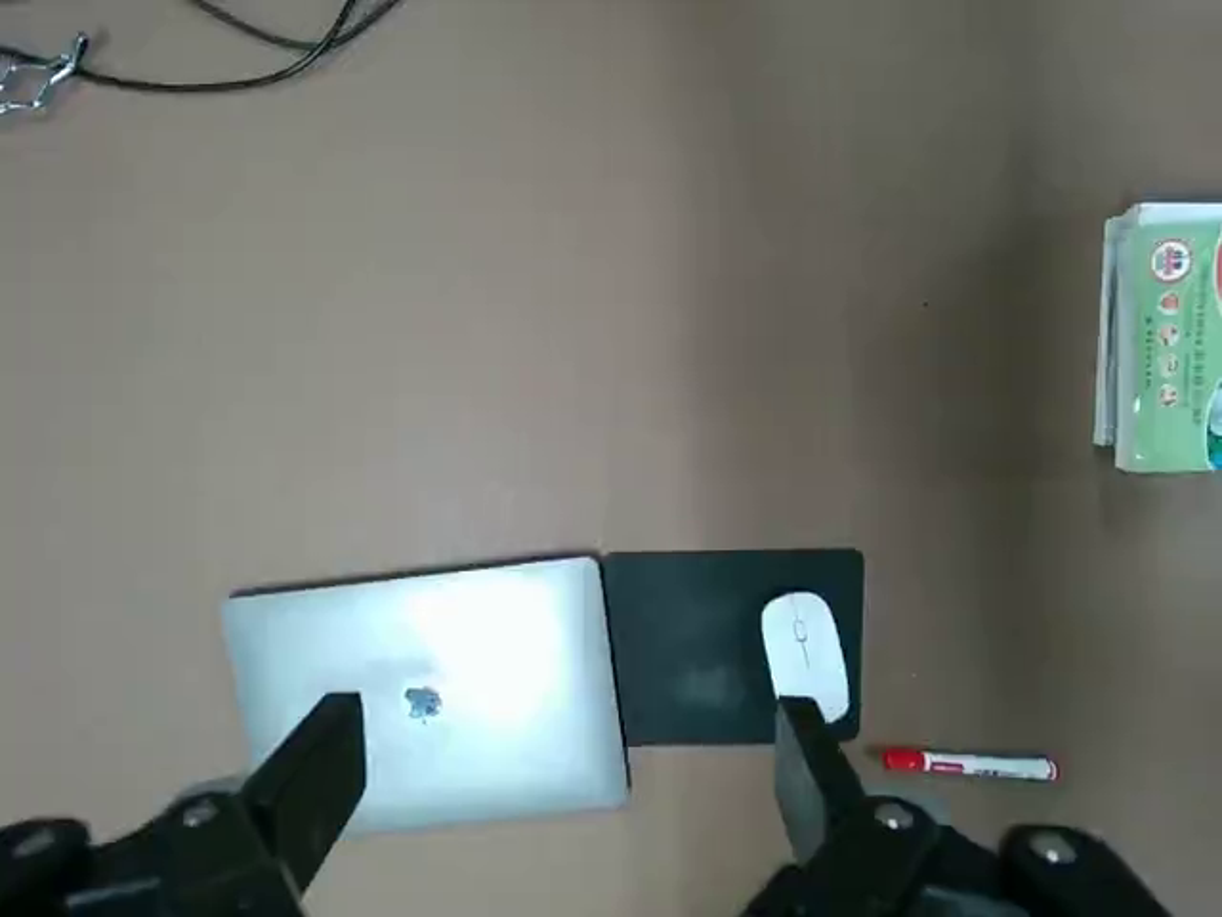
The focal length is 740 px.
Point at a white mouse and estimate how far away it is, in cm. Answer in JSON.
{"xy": [804, 648], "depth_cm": 57.1}
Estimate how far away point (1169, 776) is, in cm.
61.0
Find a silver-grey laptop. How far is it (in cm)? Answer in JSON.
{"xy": [482, 677], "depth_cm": 59.5}
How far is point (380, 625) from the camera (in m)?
0.590
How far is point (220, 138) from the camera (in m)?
0.551
